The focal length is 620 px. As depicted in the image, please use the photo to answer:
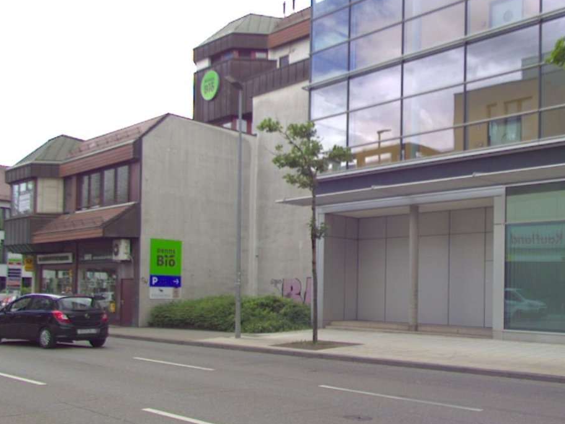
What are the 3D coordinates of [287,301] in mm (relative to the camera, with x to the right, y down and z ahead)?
(217, 3302, 23278)

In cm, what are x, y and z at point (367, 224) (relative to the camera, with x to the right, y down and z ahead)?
(332, 48, 2361)

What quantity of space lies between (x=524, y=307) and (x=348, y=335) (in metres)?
5.14

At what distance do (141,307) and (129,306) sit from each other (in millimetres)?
809

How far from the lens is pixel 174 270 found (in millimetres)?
27600

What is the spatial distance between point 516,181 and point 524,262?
2.34m

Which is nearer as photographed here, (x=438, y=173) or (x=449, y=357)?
(x=449, y=357)

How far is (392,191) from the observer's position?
20.1 meters

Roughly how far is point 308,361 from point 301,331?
678 centimetres

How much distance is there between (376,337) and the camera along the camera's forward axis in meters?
17.2

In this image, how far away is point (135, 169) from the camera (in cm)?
2723

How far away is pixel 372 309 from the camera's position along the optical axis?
2302cm

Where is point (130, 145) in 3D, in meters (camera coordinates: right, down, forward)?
(-6.18, -2.60, 27.09)

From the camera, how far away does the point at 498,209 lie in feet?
63.3

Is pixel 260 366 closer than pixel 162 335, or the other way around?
pixel 260 366

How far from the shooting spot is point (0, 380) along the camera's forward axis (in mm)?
9800

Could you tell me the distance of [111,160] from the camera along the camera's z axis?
28.2 metres

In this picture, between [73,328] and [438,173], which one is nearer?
[73,328]

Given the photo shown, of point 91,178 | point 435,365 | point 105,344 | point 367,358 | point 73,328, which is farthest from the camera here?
point 91,178

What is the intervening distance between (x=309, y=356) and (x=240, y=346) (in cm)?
335

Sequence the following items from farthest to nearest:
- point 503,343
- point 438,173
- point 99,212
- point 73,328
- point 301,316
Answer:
point 99,212, point 301,316, point 438,173, point 73,328, point 503,343

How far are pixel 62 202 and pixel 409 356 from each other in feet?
78.0

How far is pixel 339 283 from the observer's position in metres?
23.2
